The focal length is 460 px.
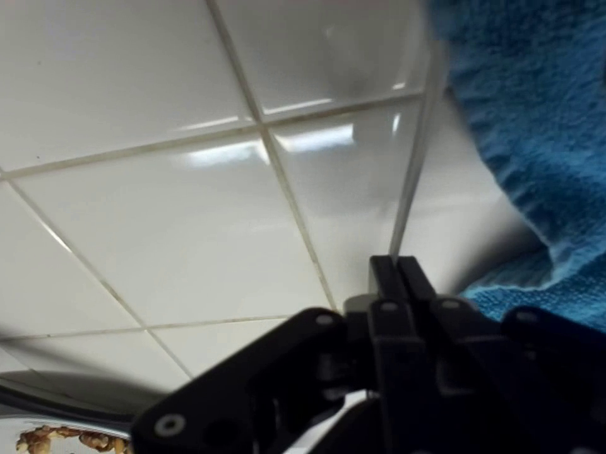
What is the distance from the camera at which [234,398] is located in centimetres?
9.2

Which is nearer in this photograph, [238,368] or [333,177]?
[238,368]

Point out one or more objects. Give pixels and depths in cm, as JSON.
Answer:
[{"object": "blue towel", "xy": [579, 183], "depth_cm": 15.3}]

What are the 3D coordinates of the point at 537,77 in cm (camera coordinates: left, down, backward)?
(-6.6, -4.2, -12.9)

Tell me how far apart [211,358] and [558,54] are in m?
0.238

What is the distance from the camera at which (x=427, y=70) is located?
137mm

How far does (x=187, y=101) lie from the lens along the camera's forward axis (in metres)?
0.154

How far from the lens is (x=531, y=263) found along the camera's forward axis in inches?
7.19

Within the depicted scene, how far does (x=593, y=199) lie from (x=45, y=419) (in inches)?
12.90

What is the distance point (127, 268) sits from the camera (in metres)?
0.226

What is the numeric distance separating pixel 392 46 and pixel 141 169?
10.3cm

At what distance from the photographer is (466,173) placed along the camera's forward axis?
162 mm

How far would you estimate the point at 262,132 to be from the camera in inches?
6.26

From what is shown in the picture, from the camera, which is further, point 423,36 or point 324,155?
point 324,155

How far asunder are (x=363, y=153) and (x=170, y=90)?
0.221 feet

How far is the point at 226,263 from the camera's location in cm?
21.4

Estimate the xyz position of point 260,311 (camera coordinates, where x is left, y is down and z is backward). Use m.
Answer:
(0.022, 0.044, -0.240)
